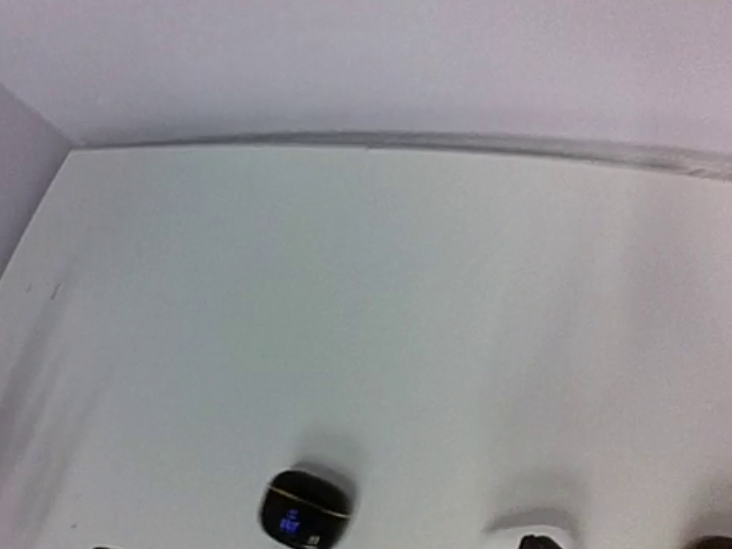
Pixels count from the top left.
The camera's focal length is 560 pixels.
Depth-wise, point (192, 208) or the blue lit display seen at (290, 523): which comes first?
the blue lit display seen at (290, 523)
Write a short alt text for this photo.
Small dark rounded device on a pale surface
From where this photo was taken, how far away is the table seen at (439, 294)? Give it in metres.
0.366 m
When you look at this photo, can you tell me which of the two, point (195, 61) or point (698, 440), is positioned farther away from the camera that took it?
point (195, 61)
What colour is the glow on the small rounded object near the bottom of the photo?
Blue
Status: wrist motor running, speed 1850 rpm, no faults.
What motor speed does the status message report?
1850 rpm
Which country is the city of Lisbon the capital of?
Portugal
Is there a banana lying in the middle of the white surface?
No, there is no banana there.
